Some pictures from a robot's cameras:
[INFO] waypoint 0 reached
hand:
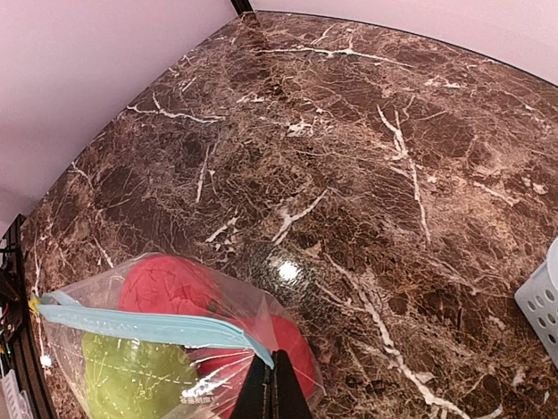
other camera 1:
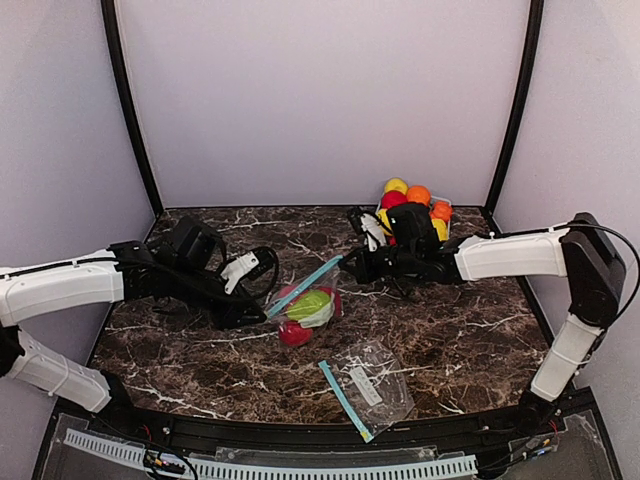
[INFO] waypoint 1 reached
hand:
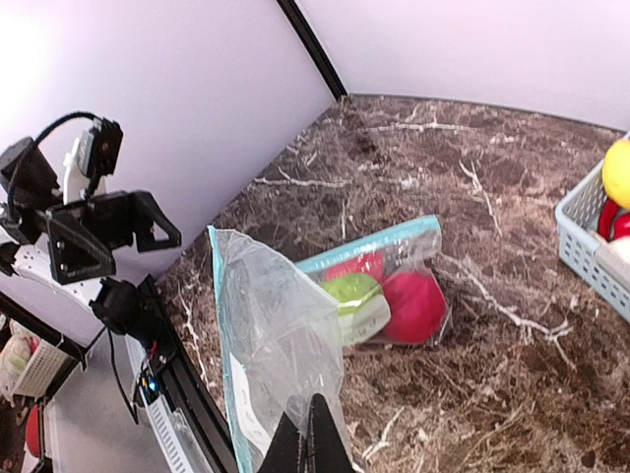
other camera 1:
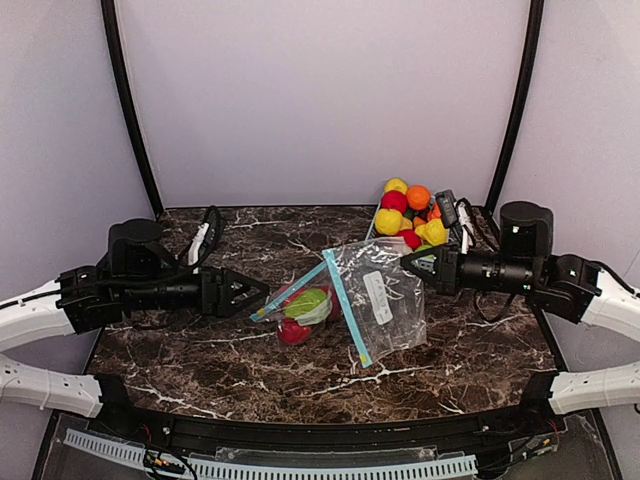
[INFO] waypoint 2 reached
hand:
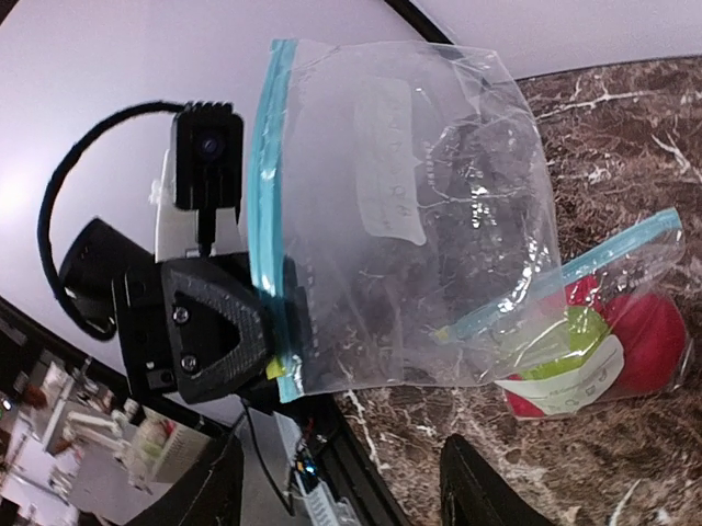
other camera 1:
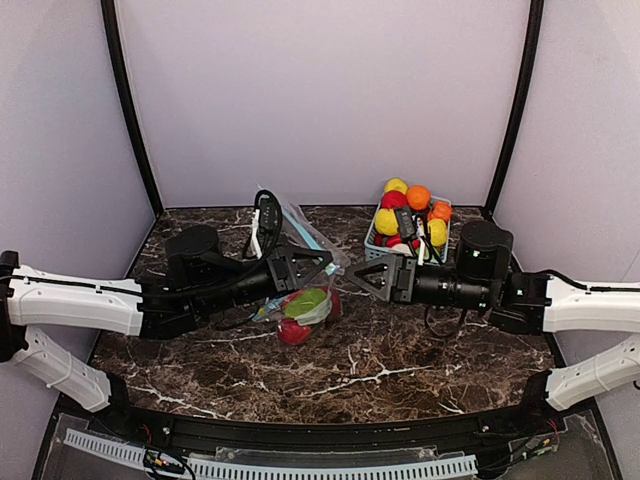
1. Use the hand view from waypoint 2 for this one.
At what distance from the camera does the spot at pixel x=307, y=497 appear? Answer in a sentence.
Measured from the camera, the spot at pixel x=307, y=497 is 47.3 cm away.
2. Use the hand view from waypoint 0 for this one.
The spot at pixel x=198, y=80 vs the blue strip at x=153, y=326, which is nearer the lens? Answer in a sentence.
Comparing how far the spot at pixel x=198, y=80 and the blue strip at x=153, y=326 are from the camera, the nearer is the blue strip at x=153, y=326.
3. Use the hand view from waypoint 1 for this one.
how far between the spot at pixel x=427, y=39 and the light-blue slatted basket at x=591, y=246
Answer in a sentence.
The distance from the spot at pixel x=427, y=39 to the light-blue slatted basket at x=591, y=246 is 52.8 cm.
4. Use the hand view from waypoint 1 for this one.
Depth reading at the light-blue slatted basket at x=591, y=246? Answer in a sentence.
The depth of the light-blue slatted basket at x=591, y=246 is 23.5 cm.
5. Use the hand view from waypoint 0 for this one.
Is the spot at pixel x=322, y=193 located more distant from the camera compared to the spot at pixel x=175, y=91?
No.
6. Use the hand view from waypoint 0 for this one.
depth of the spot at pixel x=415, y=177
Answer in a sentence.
As far as I can tell, the spot at pixel x=415, y=177 is 26.0 cm from the camera.
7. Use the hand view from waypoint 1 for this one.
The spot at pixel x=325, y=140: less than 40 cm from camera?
No.
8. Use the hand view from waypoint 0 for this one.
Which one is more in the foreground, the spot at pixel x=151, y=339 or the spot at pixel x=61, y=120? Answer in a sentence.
Measured from the camera, the closer of the spot at pixel x=151, y=339 and the spot at pixel x=61, y=120 is the spot at pixel x=151, y=339.
